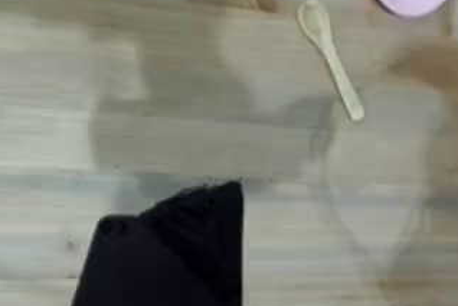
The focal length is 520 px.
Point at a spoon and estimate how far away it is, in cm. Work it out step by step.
Position in the image: (311, 12)
Edge pixels: (304, 1), (362, 117)
Span in pixels = √((362 - 304)² + (117 - 1)²) = 130 px
True span ≈ 11.1 cm
Distance from the camera = focal length × true span / span in pixels = 520 × 11.1 / 130 = 44.4 cm
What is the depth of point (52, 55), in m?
0.39
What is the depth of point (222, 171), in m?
0.44
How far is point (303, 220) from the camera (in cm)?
46.9
